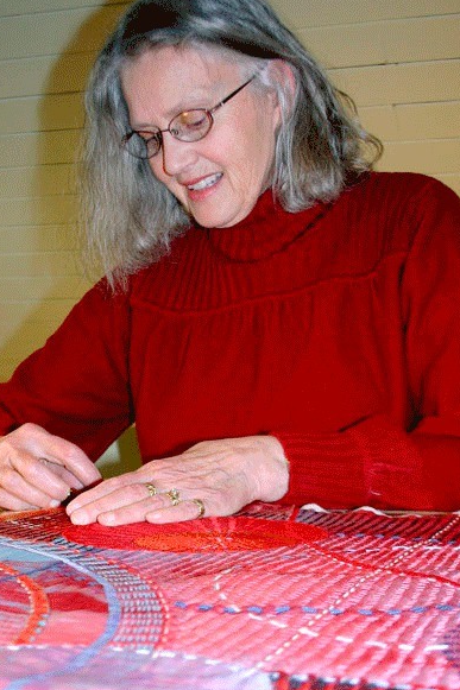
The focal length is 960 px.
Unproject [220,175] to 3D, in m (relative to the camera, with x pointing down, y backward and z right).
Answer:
(-0.23, -1.34, -0.01)

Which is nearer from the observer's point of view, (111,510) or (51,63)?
(111,510)

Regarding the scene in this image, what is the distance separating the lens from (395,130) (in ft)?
8.17

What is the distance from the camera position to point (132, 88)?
1312mm

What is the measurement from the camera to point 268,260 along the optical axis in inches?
52.5

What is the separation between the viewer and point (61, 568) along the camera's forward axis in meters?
0.66

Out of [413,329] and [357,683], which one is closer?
[357,683]

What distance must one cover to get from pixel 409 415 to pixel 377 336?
0.37ft

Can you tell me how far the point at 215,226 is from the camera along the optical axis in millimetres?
1382

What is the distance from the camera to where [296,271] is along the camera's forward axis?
131cm

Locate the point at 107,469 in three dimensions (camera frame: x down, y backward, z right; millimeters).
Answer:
(397, -3025, -390)

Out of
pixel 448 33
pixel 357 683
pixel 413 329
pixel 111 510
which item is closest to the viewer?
pixel 357 683

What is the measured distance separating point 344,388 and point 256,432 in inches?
5.0

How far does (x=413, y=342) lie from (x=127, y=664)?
82cm

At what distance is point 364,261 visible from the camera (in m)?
1.26

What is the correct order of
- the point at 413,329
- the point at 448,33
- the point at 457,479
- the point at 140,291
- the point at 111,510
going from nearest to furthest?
the point at 111,510 → the point at 457,479 → the point at 413,329 → the point at 140,291 → the point at 448,33

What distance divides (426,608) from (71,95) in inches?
92.8

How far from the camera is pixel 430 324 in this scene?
1.17 meters

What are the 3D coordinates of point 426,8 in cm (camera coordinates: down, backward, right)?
(-80, -237, 47)

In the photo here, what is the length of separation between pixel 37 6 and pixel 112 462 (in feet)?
4.34

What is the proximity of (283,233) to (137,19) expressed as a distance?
1.13 ft

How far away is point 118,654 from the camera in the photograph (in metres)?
0.45

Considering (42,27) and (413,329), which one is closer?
(413,329)
